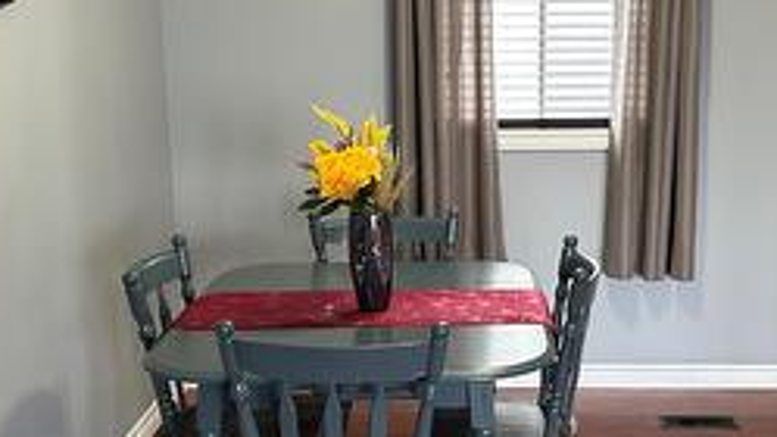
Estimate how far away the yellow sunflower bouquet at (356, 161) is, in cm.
267.7
